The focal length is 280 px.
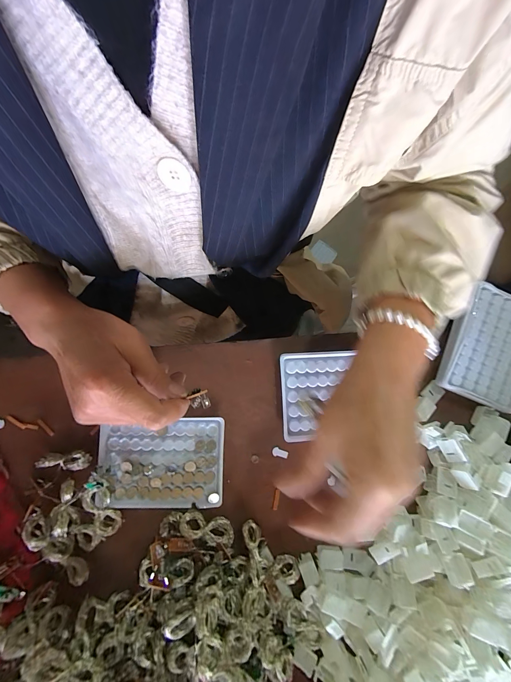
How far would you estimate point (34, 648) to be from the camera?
250 millimetres

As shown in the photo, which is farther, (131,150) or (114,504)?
(114,504)

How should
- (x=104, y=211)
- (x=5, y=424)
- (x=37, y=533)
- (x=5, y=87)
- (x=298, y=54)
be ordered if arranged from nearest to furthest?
(x=298, y=54) < (x=5, y=87) < (x=104, y=211) < (x=37, y=533) < (x=5, y=424)

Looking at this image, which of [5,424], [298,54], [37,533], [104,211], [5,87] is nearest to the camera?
[298,54]

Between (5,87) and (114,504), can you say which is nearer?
(5,87)

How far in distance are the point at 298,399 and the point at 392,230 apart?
0.616ft

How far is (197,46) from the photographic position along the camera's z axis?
0.139 m

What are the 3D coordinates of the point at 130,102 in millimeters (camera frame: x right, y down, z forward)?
(-75, -143, 166)

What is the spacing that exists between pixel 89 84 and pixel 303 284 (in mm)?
322

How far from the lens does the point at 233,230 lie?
0.746 ft

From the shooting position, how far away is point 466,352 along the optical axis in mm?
318

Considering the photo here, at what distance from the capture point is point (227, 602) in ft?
0.866

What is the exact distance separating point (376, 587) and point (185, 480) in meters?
0.227

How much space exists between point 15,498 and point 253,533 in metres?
0.244

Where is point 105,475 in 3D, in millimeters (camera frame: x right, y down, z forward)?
(-155, 139, 287)

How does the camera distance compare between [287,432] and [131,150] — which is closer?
[131,150]

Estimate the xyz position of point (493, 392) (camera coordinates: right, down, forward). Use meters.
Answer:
(0.273, 0.059, 0.319)

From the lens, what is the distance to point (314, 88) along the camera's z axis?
156 millimetres

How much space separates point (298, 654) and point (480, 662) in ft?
0.549

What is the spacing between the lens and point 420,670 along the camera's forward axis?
0.848 ft

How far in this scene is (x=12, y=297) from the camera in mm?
247

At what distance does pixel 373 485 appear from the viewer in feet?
0.560

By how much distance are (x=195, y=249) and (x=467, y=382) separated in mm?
332
